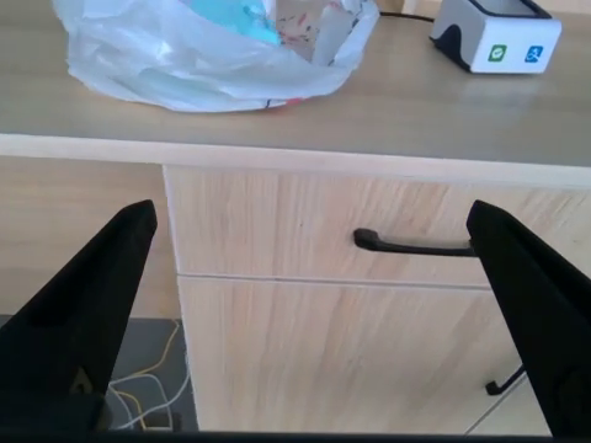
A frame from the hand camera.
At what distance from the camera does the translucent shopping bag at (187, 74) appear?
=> 284 millimeters
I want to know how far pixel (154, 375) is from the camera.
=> 1089 millimeters
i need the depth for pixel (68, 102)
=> 328 millimeters
